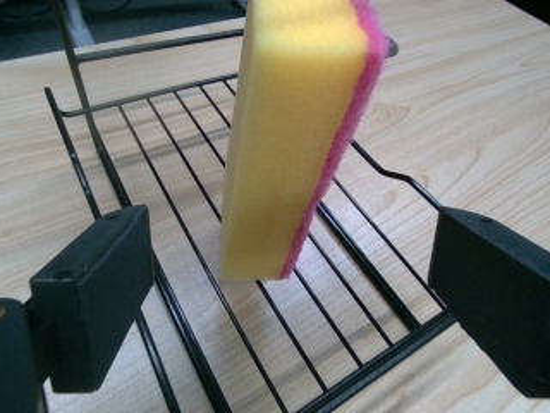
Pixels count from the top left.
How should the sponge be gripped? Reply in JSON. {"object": "sponge", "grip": "gentle pinch on opposite sides", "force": "low", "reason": "soft and easily squashed"}
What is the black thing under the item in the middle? It is a black metal wire rack.
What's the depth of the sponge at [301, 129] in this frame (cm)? It's 9.8 centimetres away.
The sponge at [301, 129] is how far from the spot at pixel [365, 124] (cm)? About 21.4 centimetres apart.
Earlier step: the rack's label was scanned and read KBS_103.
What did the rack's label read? KBS_103
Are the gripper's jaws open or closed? open
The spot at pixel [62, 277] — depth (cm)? That's 6.3 centimetres.
